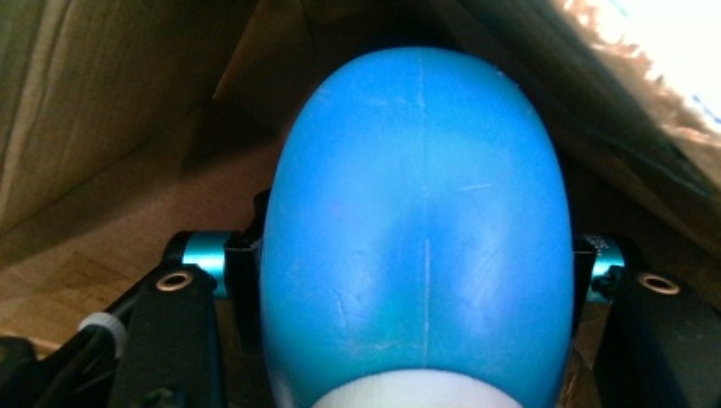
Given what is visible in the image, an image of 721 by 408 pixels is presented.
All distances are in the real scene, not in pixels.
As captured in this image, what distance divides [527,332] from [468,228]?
0.020 meters

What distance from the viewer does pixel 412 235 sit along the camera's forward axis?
0.206 feet

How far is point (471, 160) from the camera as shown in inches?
2.60

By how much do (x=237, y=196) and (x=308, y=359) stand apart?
103 mm

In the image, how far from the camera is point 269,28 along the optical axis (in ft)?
0.606

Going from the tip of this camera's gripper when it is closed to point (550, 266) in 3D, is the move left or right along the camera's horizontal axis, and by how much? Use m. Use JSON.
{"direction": "right", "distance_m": 0.024}

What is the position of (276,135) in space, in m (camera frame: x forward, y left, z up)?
(0.213, 0.049, 0.040)

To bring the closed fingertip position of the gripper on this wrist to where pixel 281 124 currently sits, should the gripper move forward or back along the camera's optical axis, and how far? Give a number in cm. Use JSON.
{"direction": "forward", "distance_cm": 9.6}

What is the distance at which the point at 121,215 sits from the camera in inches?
4.08

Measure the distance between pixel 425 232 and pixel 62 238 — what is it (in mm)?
86

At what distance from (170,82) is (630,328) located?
142 millimetres

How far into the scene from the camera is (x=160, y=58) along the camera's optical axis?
0.346 feet

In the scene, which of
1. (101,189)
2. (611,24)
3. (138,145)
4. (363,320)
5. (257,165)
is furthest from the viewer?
(257,165)

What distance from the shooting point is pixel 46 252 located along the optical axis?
0.083 m

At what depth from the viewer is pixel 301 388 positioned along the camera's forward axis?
2.51 inches

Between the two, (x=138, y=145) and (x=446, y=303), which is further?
(x=138, y=145)

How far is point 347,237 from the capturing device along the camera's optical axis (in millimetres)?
64

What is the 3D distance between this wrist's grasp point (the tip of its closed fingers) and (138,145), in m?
0.092

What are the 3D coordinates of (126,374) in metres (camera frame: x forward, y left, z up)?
(0.051, 0.033, -0.024)

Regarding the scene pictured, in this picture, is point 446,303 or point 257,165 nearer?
point 446,303

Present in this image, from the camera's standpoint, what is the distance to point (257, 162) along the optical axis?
0.182 metres

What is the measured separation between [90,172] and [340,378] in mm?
91

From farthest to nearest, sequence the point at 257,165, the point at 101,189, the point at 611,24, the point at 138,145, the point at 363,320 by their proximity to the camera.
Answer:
1. the point at 257,165
2. the point at 138,145
3. the point at 101,189
4. the point at 363,320
5. the point at 611,24

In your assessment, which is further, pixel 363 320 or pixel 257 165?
pixel 257 165

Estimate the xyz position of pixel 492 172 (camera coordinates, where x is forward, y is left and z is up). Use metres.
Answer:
(0.066, -0.023, 0.006)

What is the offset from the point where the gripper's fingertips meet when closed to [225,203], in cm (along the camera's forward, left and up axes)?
(2.9, 6.2, 0.8)
